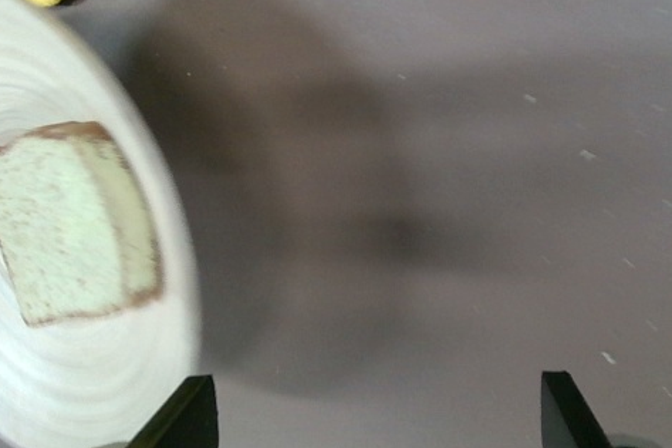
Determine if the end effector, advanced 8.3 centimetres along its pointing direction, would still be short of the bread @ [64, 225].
yes
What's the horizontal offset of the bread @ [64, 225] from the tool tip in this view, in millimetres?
left 189
